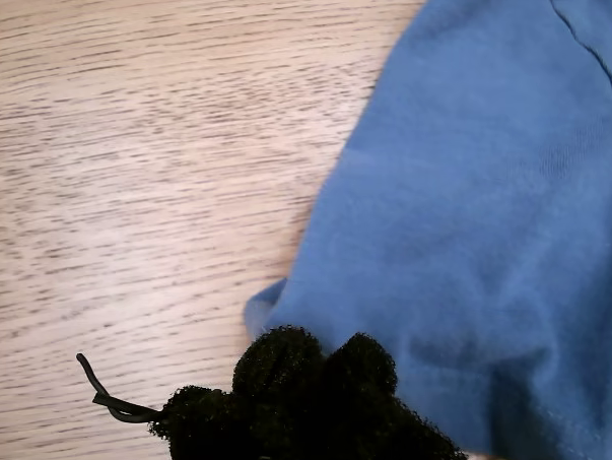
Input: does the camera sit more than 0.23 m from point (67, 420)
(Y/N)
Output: N
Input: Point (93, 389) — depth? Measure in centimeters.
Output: 10.5 cm
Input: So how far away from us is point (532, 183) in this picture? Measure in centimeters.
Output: 12.6 cm
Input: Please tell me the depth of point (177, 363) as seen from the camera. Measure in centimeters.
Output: 10.9 cm
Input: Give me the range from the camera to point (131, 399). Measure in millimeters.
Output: 106 mm
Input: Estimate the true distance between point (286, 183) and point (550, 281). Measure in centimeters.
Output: 9.7 cm
